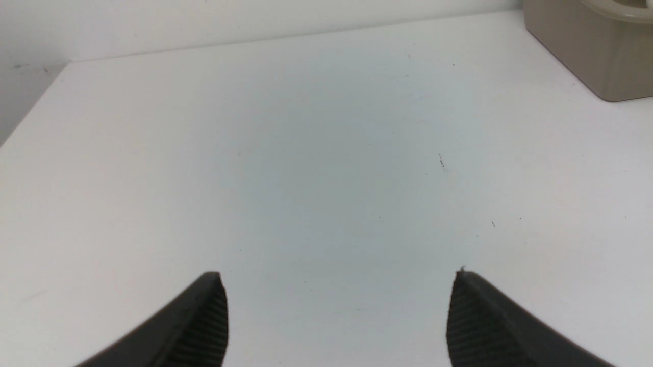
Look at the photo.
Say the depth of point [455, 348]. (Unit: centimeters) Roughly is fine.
about 11 centimeters

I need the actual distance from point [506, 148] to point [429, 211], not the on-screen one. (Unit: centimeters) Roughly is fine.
about 10 centimeters

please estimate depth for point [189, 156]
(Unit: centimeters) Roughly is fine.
about 42 centimeters

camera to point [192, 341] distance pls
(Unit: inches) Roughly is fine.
about 4 inches

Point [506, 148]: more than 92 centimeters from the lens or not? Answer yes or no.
no

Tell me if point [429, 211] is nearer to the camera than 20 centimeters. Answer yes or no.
no

